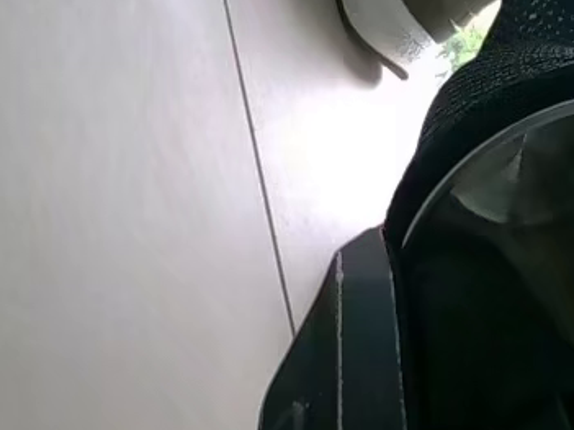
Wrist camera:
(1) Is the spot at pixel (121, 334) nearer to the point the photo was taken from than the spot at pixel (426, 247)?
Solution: No.
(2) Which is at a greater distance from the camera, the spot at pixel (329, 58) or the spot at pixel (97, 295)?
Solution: That would be the spot at pixel (329, 58).
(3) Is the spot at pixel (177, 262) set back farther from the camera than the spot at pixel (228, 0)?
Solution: No.
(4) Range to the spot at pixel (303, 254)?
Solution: Somewhere near 28 centimetres.
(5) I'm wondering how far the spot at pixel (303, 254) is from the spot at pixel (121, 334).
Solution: It comes to 12 centimetres.
